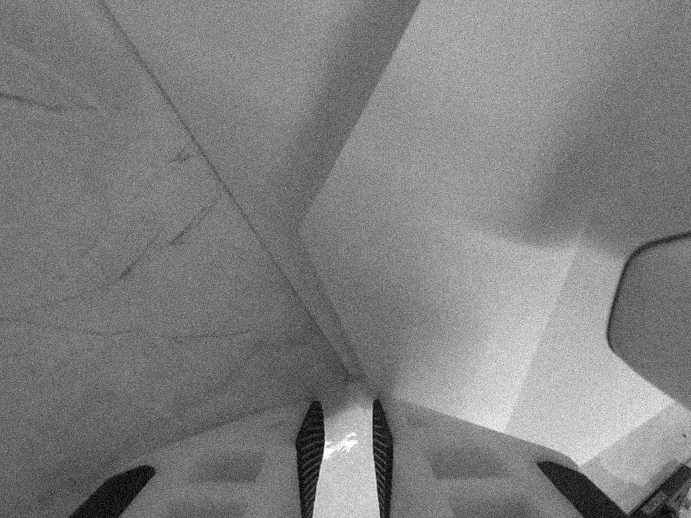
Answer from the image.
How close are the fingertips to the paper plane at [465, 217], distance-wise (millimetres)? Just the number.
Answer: 52
